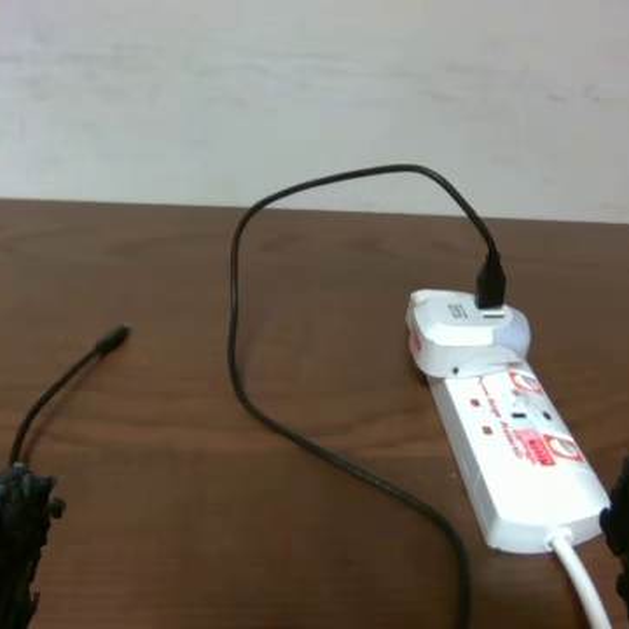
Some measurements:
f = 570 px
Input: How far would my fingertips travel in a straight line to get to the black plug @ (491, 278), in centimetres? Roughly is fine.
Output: The separation between the fingertips and the black plug @ (491, 278) measures 27 centimetres.
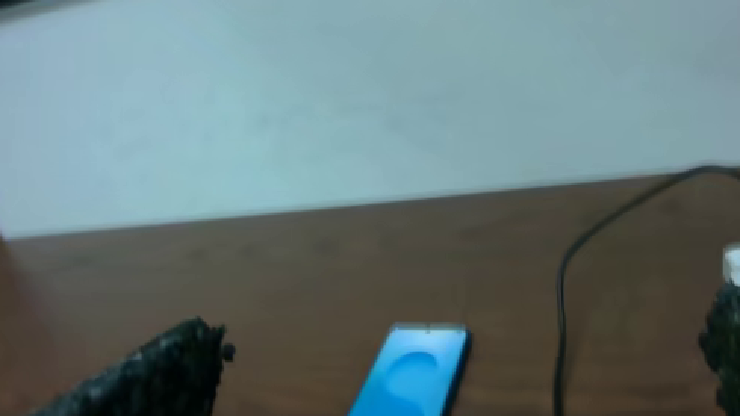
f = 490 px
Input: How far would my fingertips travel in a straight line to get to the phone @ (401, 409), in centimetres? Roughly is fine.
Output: The separation between the fingertips and the phone @ (401, 409) measures 28 centimetres.
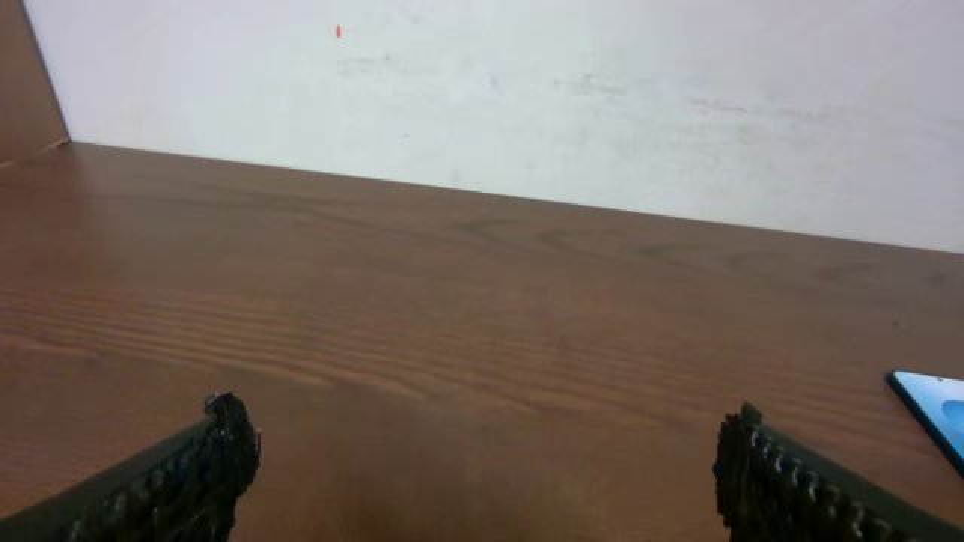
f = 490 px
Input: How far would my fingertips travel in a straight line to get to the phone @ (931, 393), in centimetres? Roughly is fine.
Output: The separation between the fingertips and the phone @ (931, 393) measures 44 centimetres.
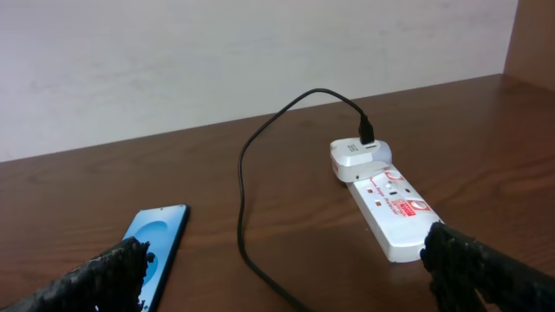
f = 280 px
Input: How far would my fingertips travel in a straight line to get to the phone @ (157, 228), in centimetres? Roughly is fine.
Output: The separation between the fingertips and the phone @ (157, 228) measures 29 centimetres.
